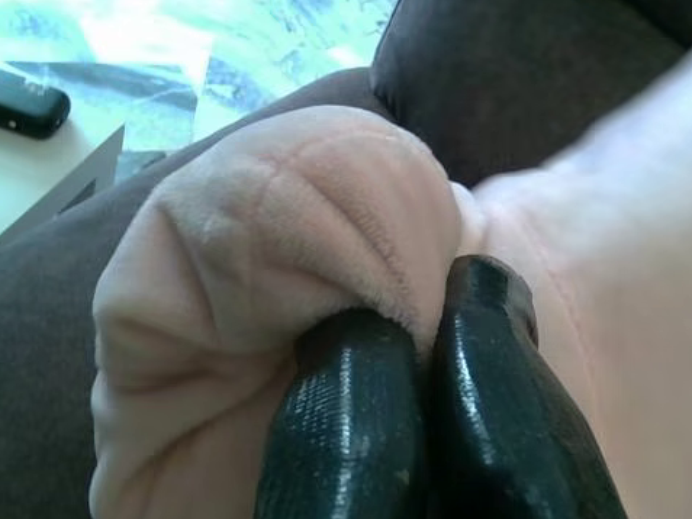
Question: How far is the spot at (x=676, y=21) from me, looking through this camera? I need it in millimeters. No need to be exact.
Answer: 436 millimeters

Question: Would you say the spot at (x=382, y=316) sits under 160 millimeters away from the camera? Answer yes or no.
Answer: Yes

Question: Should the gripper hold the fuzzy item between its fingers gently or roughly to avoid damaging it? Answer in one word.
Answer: Gently

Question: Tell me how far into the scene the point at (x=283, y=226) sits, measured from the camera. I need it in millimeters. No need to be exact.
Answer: 75 millimeters

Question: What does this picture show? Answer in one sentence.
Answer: Two shiny black gripper fingers are at a soft, pale pinkish-beige fuzzy item resting on a dark cushioned surface, with a light marbled surface in the background.

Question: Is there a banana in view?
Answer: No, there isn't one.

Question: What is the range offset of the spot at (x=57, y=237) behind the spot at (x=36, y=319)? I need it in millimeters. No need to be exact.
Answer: 49 millimeters

